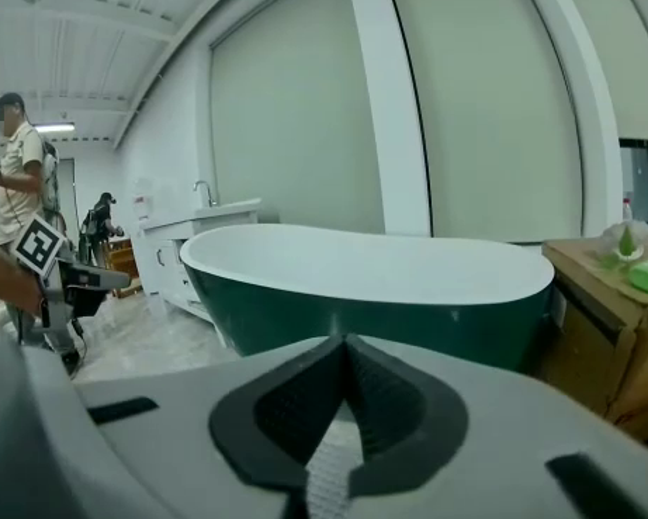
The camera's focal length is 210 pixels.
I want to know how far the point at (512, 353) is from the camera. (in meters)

0.361 meters.

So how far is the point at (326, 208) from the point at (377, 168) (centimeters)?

Close to 39.9 centimeters.

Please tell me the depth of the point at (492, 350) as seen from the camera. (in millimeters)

Roughly 360 millimeters from the viewpoint.

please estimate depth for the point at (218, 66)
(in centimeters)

Depth: 142.1 centimeters.

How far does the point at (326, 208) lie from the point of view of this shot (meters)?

I'd estimate 1.283 meters.

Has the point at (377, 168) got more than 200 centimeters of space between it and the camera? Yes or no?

no

